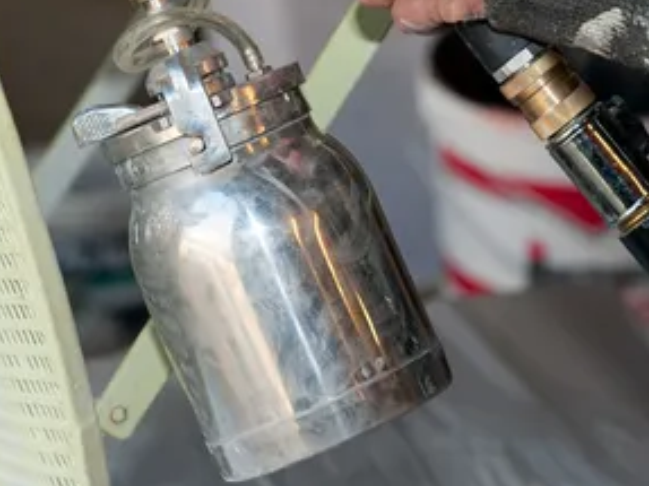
1. From this photo, how wide is the stainless steel canister at (274, 279) (cm)?
10.3 centimetres
2. I'm curious how wide the brass fitting at (548, 93) is. [cm]
3.3 centimetres
3. Along its longest axis, how long is the stainless steel canister at (274, 279) (cm)?
16.3 centimetres
